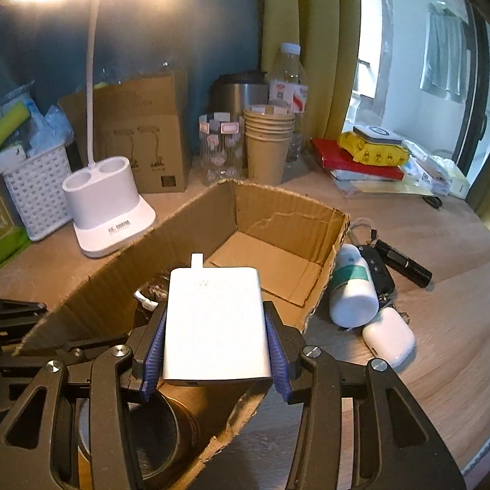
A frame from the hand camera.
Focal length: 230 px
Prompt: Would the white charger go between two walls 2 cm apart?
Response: Nope.

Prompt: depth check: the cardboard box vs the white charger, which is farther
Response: The cardboard box.

